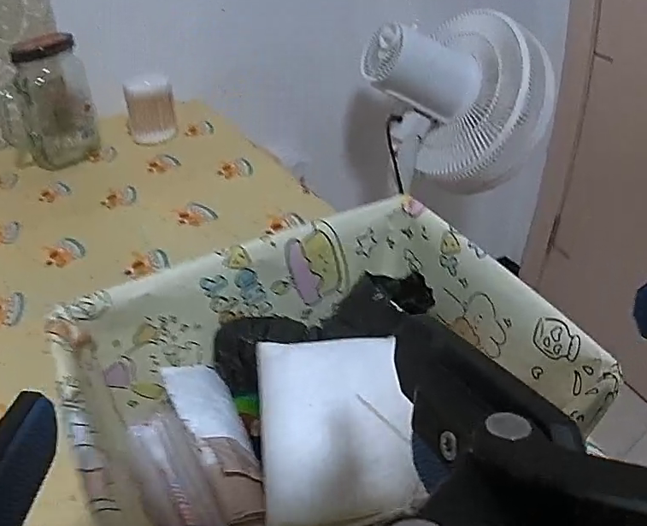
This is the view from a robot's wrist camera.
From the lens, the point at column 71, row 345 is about 8 in away.
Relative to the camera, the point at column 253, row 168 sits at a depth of 20 in.
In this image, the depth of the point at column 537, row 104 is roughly 26 in.
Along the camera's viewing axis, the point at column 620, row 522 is 2 in out.
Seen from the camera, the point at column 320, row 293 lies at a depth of 11 in.
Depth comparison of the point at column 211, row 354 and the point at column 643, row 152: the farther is the point at column 643, row 152.
